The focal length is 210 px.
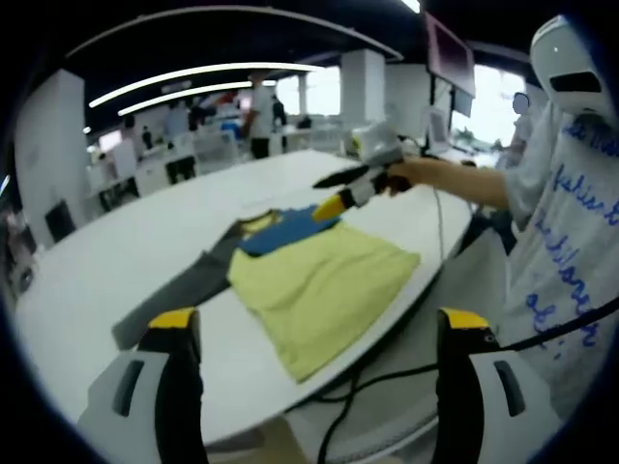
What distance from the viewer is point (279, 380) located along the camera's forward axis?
231mm

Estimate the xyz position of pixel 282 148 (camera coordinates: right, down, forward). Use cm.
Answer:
(-51.5, -117.5, 290.3)

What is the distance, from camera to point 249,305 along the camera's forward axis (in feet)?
1.10

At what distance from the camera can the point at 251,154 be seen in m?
2.23

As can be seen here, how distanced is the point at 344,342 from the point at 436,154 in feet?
3.28

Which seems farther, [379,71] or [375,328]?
[379,71]

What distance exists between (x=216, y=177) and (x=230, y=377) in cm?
101.1

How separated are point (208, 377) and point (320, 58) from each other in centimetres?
607.2

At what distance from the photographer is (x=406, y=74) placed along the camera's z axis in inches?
145.40

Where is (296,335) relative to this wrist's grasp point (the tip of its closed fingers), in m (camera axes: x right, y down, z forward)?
(-0.031, 0.123, 0.170)

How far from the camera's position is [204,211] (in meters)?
0.67

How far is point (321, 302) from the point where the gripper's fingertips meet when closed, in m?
0.25

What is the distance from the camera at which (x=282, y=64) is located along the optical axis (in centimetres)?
424.5

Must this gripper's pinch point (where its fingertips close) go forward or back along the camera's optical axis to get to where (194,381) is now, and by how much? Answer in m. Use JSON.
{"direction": "back", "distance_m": 0.073}

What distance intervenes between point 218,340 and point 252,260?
20.7 cm

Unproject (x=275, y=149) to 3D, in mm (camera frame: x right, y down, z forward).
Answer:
(-572, -1054, 2625)

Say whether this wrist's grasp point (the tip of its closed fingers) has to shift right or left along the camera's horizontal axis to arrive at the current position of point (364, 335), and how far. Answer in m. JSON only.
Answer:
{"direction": "right", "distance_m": 0.079}

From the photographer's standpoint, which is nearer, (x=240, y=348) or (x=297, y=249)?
(x=240, y=348)

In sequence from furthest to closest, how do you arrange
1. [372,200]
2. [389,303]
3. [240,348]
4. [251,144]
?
[251,144], [372,200], [389,303], [240,348]

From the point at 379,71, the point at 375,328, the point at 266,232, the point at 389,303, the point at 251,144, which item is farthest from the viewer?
the point at 379,71

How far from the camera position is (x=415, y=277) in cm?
39.9

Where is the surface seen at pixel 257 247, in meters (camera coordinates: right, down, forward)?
(-0.144, 0.051, 0.483)

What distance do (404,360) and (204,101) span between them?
21.545 feet

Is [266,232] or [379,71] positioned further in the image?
[379,71]

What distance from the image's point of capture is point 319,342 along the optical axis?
0.28 metres

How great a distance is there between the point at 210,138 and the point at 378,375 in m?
2.19

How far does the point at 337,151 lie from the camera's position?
8.651 feet
